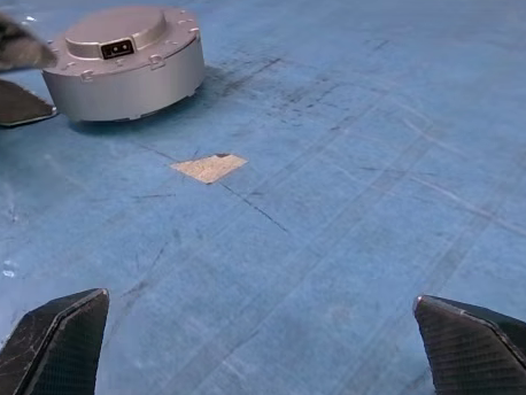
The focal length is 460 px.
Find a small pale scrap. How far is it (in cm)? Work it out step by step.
Position in the image: (208, 169)
Edges: (187, 174), (246, 161)
Span in the image = √((246 - 187)² + (174 - 161)²) = 60 px
Real span ≈ 2.8 cm
Depth = focal length × real span / span in the image = 460 × 2.8 / 60 = 21.5 cm
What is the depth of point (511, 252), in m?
0.150
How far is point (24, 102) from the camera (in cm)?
26.8
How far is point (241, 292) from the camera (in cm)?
15.5
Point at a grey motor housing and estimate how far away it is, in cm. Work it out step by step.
Position in the image: (129, 60)
Edges: (43, 75), (201, 52)
Span in the image = √((201 - 43)² + (75 - 52)²) = 160 px
Real span ≈ 8.3 cm
Depth = focal length × real span / span in the image = 460 × 8.3 / 160 = 23.9 cm
